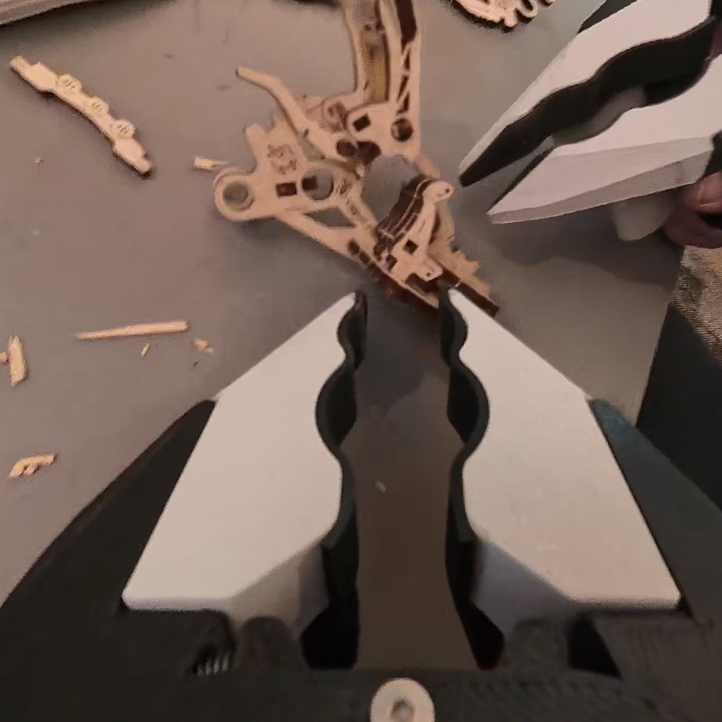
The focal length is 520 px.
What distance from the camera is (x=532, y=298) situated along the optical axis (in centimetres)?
20.7

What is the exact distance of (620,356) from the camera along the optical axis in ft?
0.718

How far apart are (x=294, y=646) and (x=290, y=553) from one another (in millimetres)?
12

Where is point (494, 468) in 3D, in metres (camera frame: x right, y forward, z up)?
(0.021, 0.079, -0.017)

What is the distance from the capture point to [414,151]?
0.140 m

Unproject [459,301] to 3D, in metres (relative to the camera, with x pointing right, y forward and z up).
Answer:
(0.025, 0.124, 0.014)

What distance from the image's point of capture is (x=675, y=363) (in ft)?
0.908

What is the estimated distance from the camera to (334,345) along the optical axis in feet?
0.360

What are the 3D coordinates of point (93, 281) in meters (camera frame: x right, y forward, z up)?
(-0.071, 0.148, 0.021)

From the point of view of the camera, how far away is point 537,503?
73mm

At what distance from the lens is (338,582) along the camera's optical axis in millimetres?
77

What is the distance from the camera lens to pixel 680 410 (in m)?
0.263

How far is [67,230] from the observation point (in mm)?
148
